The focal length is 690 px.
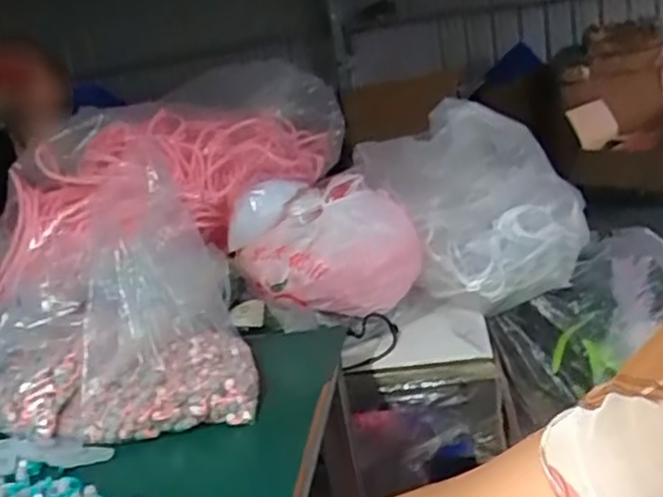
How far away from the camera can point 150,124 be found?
3.344 feet

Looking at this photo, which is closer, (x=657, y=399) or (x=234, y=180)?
(x=657, y=399)

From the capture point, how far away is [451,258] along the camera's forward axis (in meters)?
1.000

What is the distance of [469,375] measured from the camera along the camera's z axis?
888mm

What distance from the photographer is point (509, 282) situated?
979 mm

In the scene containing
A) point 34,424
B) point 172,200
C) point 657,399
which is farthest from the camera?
point 172,200

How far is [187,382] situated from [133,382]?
55 millimetres

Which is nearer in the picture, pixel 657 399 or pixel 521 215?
pixel 657 399

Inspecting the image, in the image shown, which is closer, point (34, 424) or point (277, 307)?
point (34, 424)

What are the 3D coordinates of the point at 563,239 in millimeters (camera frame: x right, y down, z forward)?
(343, -14, 1012)

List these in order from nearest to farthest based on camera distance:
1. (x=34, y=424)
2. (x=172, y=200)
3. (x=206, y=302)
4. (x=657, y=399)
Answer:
1. (x=657, y=399)
2. (x=34, y=424)
3. (x=206, y=302)
4. (x=172, y=200)

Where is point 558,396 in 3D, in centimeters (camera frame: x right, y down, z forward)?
(31.5, 20.6, 94.9)

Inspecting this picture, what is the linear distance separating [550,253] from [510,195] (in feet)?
0.415

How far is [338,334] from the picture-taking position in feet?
2.965

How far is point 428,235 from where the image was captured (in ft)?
3.411

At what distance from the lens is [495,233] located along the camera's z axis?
0.987m

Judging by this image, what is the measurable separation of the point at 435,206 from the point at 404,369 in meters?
0.281

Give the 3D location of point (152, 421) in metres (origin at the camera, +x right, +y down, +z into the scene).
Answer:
(-0.171, 0.166, 0.656)

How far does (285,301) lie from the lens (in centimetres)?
91.4

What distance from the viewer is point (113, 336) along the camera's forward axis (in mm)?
702

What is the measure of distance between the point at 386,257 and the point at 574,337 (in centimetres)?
28.0

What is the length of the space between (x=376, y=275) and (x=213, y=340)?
263 millimetres

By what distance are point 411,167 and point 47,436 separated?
0.628 meters
